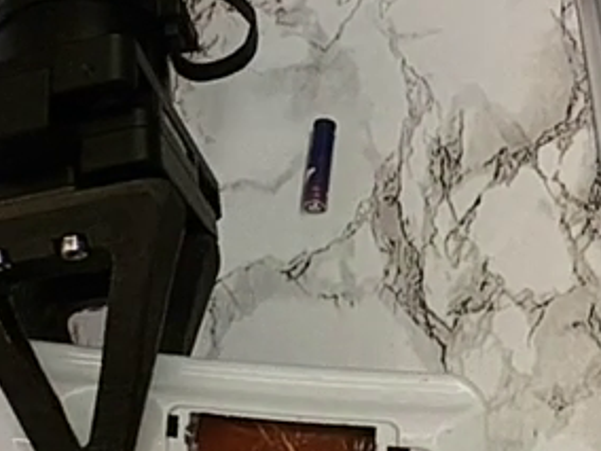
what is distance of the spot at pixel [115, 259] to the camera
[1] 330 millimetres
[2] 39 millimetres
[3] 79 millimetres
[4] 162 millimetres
[4]
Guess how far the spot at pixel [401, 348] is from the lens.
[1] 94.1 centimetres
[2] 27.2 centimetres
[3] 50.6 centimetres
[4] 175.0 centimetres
[2]
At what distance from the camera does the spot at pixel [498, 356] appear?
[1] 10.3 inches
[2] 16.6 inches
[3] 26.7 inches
[1]
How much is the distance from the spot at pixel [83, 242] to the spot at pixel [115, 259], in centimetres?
0.9 centimetres
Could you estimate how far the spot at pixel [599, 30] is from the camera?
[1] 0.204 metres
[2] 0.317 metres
[2]
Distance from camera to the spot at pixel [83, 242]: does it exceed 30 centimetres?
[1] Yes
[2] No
[2]
